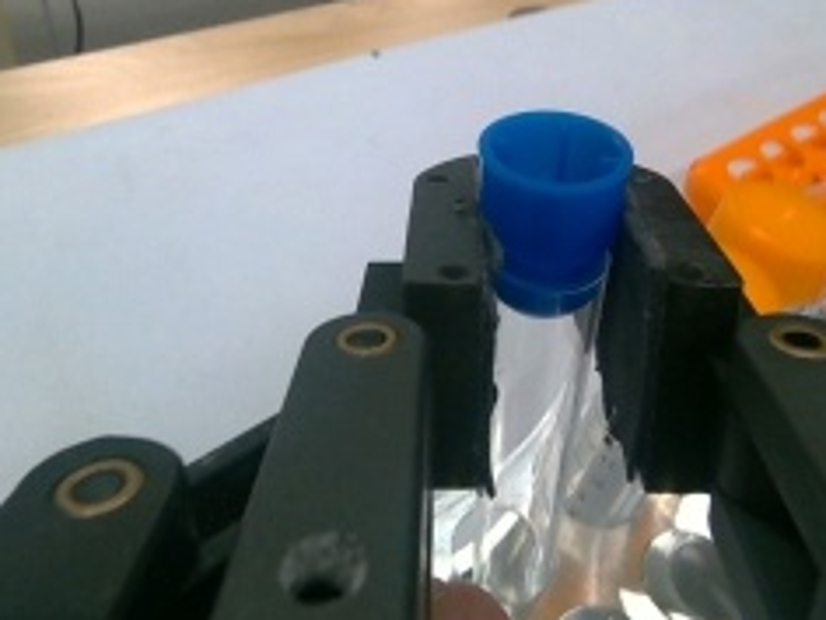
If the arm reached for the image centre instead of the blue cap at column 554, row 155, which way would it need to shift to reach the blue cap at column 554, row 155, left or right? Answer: right
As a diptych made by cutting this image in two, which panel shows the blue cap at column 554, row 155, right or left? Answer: right
